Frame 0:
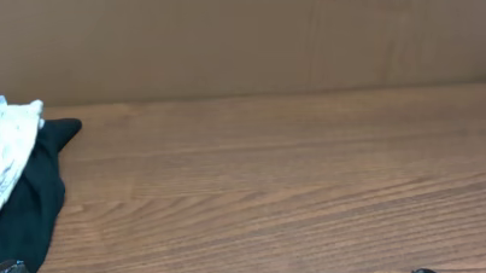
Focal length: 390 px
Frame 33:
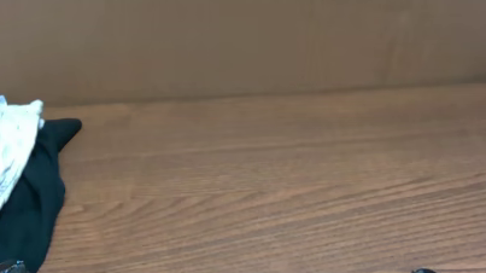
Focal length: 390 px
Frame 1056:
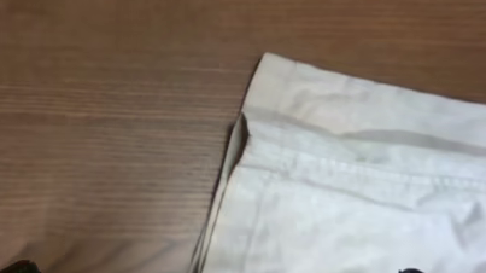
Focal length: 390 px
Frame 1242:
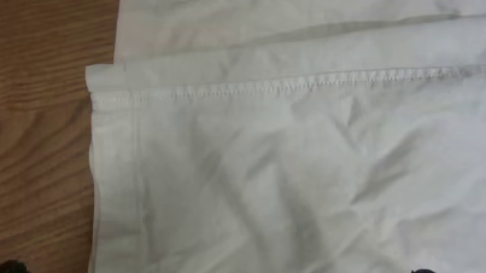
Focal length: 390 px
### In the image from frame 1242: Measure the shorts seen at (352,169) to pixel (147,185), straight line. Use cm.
14.1

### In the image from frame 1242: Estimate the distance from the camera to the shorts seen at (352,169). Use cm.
27.3

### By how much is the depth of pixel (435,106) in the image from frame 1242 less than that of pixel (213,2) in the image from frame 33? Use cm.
26.3

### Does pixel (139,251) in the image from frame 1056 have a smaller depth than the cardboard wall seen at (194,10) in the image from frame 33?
Yes.

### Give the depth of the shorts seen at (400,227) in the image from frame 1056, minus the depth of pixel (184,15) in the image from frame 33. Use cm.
-23.6

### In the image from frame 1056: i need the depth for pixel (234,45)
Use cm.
33.1

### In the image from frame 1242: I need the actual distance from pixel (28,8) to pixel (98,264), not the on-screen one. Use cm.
18.5

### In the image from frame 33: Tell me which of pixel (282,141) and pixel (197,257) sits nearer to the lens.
pixel (197,257)

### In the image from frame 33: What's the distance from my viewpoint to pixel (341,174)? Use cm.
44.1

